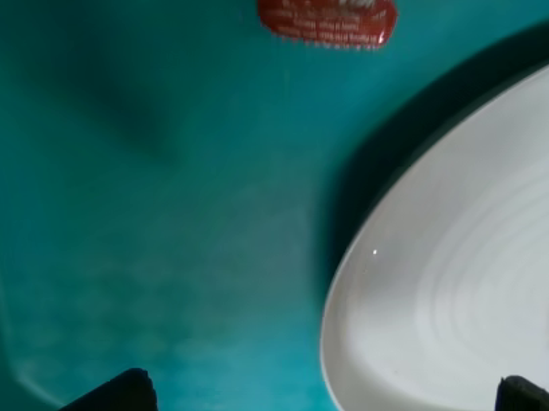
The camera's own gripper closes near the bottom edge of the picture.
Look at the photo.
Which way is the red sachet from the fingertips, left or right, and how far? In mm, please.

right 4 millimeters

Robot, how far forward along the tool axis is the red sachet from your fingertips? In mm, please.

roughly 28 millimeters

